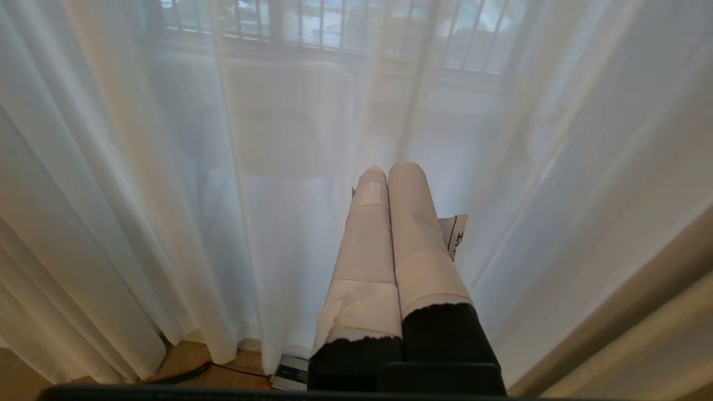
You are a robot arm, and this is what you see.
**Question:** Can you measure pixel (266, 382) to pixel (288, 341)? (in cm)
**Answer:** Straight line: 16.8 centimetres.

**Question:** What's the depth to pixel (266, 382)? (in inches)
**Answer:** 41.7 inches or so.

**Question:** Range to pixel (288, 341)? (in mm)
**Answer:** 1012 millimetres.

